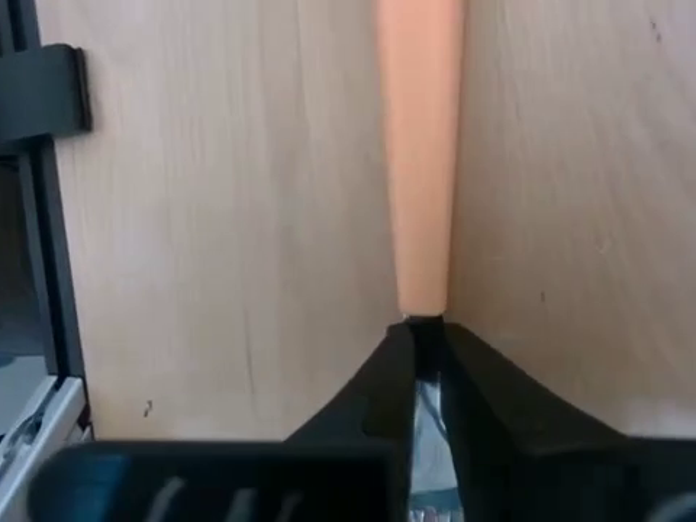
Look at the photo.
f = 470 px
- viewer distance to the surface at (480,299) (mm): 105
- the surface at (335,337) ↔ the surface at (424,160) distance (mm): 47
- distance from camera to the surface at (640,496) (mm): 34
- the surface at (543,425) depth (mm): 59
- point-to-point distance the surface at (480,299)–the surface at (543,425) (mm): 48
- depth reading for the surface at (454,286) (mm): 107
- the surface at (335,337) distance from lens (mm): 114
